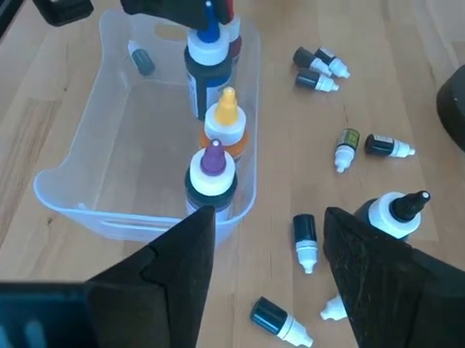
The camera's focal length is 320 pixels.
Input: L/R offset to the yellow pointed cap at (227, 104) from the tips?
Output: 1.8 centimetres to the left
Input: How far would my fingertips travel in a straight line to get to the larger black-nozzled bottle at (390, 212)?
(A) 55.8 centimetres
(B) 25.5 centimetres
(C) 11.6 centimetres
Output: (C) 11.6 centimetres
Input: Tool tip moves 6 centimetres along its heading. Still short of the yellow pointed cap at (227, 104) afterwards?
(A) No
(B) Yes
Output: (B) Yes
Input: How far forward of the tool tip is the white cap at (306, 247), along the tool axis?
(A) 19.0 centimetres
(B) 12.4 centimetres
Output: (B) 12.4 centimetres
Input: Relative to my gripper, is the white cap at (306, 247) on the left or the right?
(A) left
(B) right
Output: (B) right
Input: in the cam frame, jaws up or down toward the yellow pointed cap at (227, 104)
(A) down
(B) up
Output: (B) up
Input: Which vertical adjustment, up or down in the camera picture, aims the jaws straight at the white cap at (306, 247)?
(A) up
(B) down
Output: (B) down
